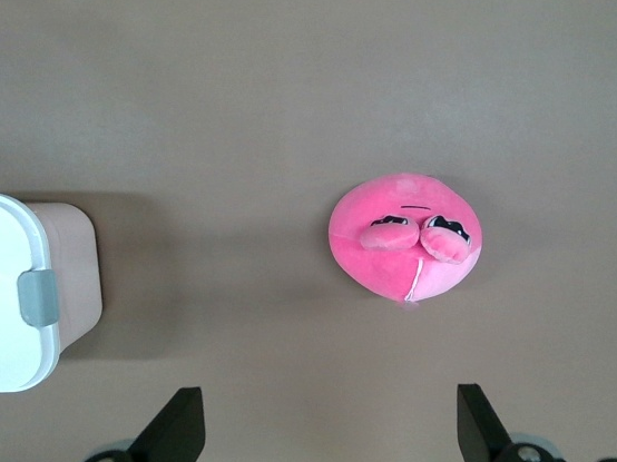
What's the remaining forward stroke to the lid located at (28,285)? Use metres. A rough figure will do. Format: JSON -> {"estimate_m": 0.25}
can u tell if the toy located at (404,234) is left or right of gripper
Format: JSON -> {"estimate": "right"}
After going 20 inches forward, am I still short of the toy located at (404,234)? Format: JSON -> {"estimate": false}
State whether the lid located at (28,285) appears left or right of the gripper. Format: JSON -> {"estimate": "left"}
